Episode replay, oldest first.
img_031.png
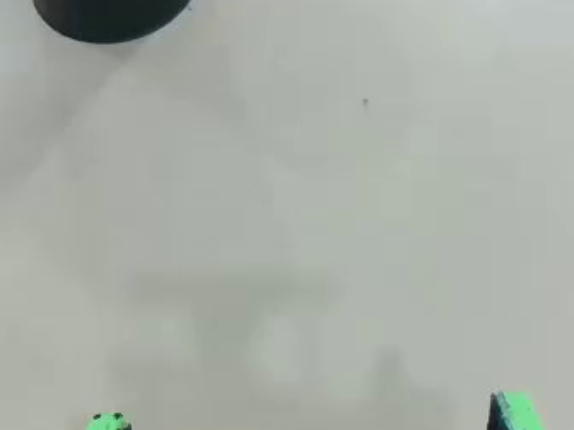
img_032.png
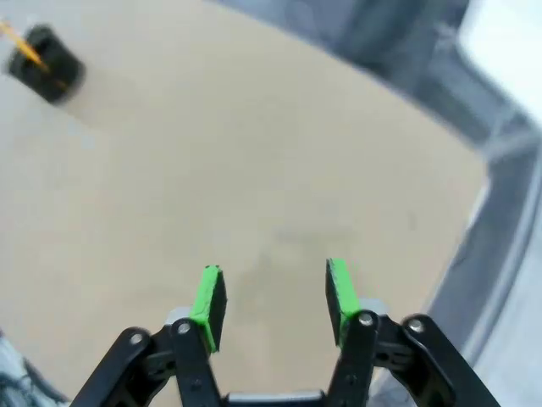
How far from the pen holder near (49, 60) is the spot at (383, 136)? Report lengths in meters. Approximately 0.431 m.
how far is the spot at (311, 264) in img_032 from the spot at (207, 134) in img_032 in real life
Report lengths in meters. Approximately 0.191 m.
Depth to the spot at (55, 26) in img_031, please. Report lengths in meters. Approximately 0.252 m.
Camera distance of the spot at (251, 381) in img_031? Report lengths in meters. Approximately 0.239 m.
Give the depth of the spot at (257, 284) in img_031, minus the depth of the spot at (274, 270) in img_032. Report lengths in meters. -0.084 m.
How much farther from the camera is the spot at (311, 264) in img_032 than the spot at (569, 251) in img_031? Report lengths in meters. 0.067 m.
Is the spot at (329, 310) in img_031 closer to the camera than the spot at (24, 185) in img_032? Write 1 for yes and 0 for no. 1
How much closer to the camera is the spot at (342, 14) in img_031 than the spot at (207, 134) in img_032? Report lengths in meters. 0.076 m.
